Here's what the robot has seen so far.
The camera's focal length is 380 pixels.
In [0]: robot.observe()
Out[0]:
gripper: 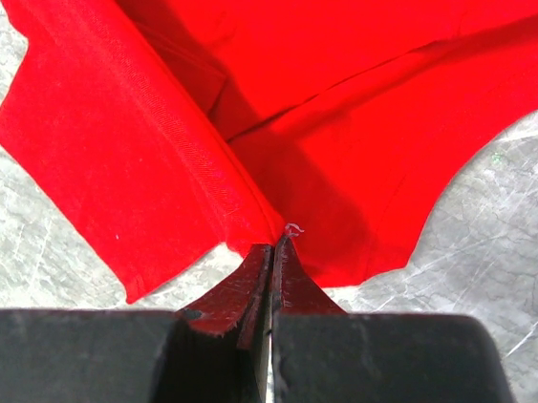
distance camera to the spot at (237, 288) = 9 centimeters
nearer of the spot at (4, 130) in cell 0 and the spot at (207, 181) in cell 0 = the spot at (207, 181) in cell 0
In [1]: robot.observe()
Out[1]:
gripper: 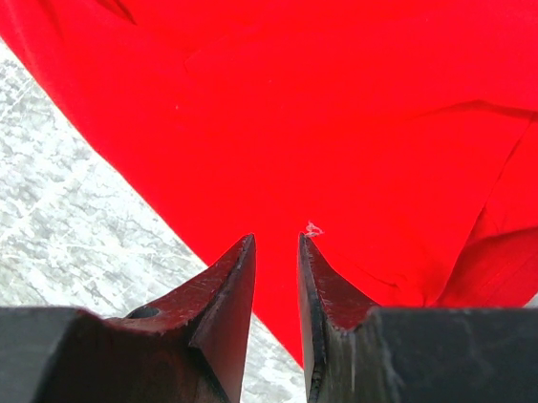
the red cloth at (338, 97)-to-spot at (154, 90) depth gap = 4 centimeters
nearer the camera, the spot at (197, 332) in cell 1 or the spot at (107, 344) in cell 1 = the spot at (107, 344) in cell 1
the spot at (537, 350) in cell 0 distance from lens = 19 centimeters
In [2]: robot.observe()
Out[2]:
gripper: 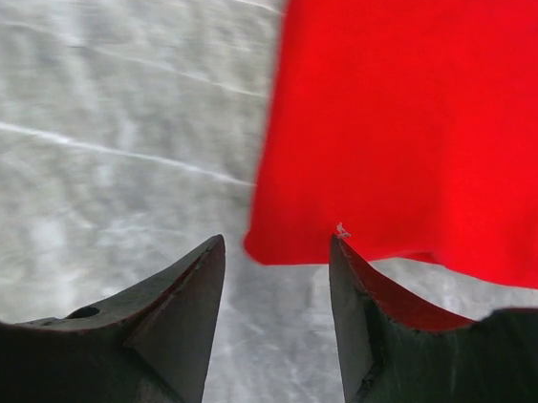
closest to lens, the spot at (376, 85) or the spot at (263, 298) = the spot at (376, 85)
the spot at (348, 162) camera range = 16 centimeters
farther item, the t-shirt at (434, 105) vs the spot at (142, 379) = the t-shirt at (434, 105)
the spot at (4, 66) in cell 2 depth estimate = 15 centimeters
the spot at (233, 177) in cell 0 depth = 16 centimeters
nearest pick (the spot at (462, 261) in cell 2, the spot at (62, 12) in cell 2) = the spot at (62, 12) in cell 2
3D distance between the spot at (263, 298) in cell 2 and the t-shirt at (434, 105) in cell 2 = 13 centimeters
